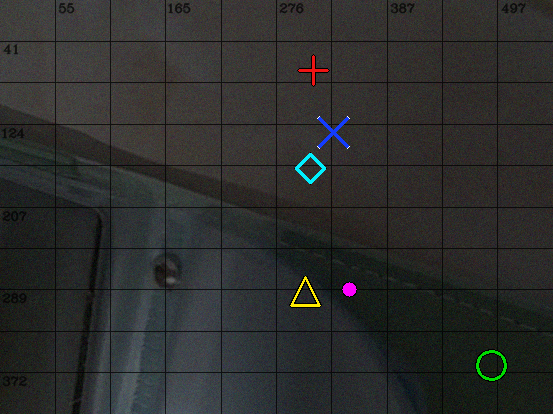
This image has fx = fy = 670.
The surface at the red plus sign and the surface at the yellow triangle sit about 3.6 cm from each other.
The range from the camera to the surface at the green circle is 10.1 cm.
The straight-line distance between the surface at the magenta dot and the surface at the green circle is 2.5 cm.
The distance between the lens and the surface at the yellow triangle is 10.8 cm.
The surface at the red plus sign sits 11.0 cm from the camera.
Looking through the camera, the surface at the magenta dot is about 10.9 cm away.
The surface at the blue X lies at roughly 11.0 cm from the camera.
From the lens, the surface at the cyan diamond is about 11.2 cm away.
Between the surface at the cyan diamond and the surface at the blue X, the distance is 0.7 cm.
